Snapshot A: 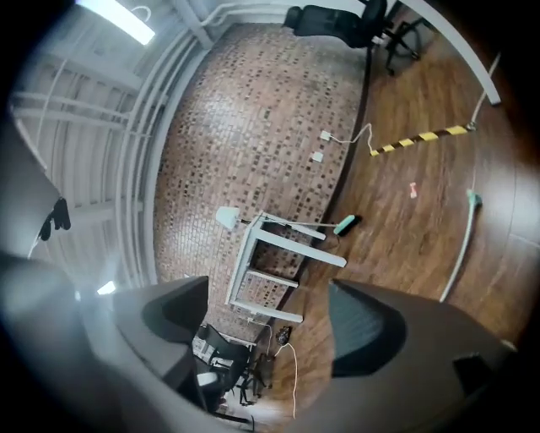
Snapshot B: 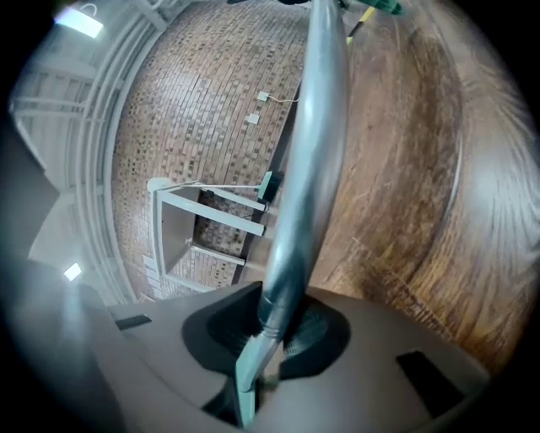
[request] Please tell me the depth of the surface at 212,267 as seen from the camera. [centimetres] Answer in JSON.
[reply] {"answer_cm": 149}
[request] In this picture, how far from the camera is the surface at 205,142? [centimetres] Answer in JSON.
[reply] {"answer_cm": 105}
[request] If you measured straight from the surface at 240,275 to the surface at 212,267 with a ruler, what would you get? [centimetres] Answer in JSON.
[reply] {"answer_cm": 37}
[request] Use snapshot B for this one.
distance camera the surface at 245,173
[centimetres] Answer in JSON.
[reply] {"answer_cm": 115}
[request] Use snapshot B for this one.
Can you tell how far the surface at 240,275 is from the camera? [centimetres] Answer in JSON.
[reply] {"answer_cm": 153}
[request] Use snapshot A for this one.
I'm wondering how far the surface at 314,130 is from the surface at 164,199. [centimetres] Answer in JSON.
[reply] {"answer_cm": 203}
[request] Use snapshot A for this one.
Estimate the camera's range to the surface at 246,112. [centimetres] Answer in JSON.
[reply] {"answer_cm": 114}
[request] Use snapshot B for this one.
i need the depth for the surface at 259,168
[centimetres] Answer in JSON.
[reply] {"answer_cm": 114}
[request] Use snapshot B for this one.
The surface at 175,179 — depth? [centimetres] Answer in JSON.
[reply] {"answer_cm": 114}
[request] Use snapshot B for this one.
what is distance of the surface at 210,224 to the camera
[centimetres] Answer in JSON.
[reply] {"answer_cm": 131}
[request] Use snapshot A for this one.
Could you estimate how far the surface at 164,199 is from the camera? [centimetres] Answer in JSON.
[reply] {"answer_cm": 145}
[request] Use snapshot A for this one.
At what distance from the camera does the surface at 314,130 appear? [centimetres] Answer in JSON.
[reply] {"answer_cm": 112}
